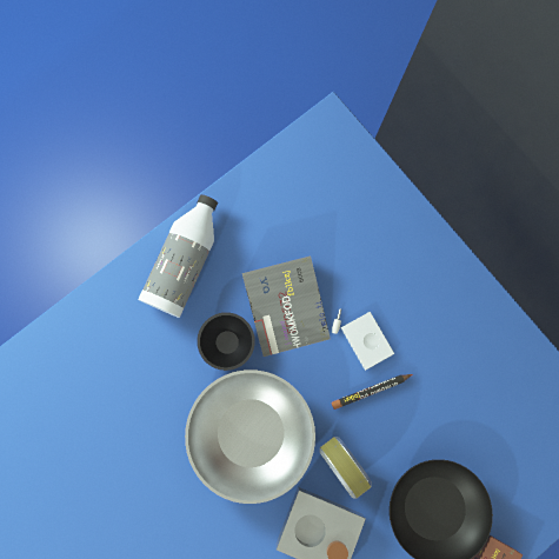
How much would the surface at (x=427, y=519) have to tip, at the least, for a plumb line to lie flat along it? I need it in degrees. 90°
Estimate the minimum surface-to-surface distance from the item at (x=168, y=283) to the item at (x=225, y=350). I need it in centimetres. 3.5 centimetres
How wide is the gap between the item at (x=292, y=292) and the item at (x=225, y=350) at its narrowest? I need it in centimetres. 1.4 centimetres
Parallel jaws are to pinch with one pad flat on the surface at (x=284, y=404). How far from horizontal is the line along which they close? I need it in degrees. 55°
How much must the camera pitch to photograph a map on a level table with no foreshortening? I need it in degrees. 9°
